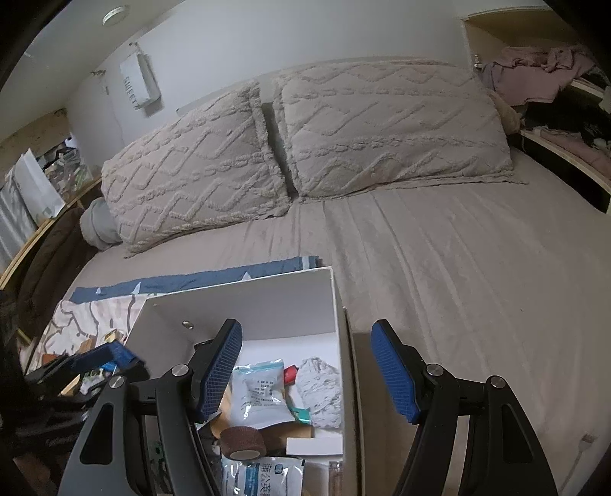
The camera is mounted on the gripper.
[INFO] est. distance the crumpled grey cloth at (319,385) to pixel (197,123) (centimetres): 67.4
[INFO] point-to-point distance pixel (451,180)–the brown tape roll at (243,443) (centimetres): 67.7
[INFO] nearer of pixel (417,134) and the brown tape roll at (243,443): brown tape roll at (243,443)
